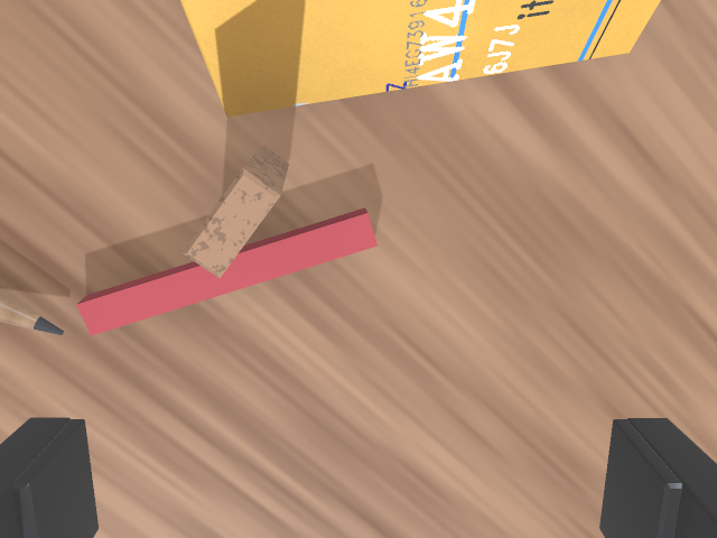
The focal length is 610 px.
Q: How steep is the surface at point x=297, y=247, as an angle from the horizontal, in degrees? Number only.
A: 0
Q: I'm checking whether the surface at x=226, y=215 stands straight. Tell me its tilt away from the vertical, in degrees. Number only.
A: 90
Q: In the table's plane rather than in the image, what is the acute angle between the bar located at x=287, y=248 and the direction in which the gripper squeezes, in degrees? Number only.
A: 17
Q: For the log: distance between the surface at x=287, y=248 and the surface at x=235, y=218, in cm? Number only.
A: 5.1
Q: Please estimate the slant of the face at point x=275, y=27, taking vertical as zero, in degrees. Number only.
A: 36
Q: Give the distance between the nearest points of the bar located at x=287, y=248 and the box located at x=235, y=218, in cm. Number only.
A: 0.6
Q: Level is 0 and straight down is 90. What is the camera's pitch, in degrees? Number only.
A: 73
